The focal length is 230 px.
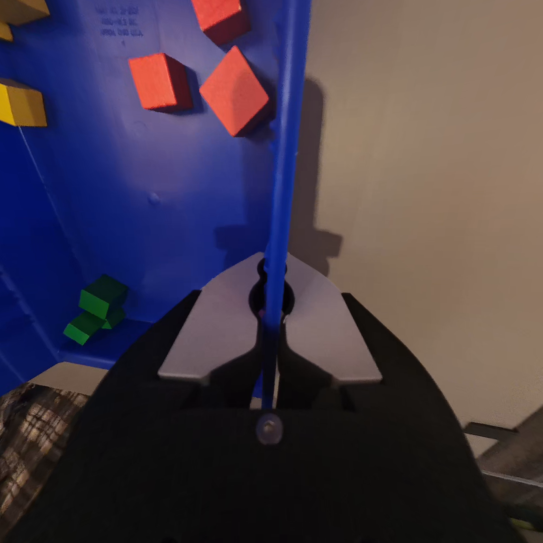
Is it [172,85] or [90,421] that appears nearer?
[90,421]

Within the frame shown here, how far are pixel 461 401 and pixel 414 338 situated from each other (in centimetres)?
10.4

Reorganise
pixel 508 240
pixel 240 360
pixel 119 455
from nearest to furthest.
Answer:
1. pixel 119 455
2. pixel 240 360
3. pixel 508 240

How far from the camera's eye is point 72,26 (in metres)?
0.124

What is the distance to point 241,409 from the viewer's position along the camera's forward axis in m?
0.053

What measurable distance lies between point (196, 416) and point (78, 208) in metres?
0.208

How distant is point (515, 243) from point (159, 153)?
239 millimetres

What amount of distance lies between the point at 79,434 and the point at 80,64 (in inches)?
7.46

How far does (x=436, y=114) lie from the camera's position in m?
0.122

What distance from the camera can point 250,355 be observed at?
0.227 ft

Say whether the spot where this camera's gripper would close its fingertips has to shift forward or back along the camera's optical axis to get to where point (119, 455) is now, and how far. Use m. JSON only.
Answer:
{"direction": "back", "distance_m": 0.099}

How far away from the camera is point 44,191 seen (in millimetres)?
177

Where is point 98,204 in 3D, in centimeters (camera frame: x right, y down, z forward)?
(-13.5, -5.3, 17.8)

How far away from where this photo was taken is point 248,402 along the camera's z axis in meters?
0.179

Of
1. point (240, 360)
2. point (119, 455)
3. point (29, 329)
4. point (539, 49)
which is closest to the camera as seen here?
point (119, 455)

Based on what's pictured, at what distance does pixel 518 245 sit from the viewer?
0.147 m

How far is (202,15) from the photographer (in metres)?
0.099

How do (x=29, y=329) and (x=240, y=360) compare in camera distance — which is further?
(x=29, y=329)

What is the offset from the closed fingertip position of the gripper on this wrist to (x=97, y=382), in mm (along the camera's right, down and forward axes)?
(-250, 168, 184)

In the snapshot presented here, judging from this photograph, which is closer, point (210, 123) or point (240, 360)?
point (240, 360)

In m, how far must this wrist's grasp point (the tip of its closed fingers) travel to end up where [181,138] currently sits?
0.094

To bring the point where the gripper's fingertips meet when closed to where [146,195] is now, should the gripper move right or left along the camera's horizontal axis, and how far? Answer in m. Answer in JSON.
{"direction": "left", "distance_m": 0.092}

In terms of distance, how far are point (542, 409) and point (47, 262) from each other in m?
2.077

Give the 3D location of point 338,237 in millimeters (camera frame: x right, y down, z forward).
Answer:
(49, -24, 166)

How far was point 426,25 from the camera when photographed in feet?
0.350

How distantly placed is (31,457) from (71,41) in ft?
1.803

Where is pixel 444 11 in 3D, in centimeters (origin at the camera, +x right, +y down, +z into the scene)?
(7.9, -11.9, 10.4)
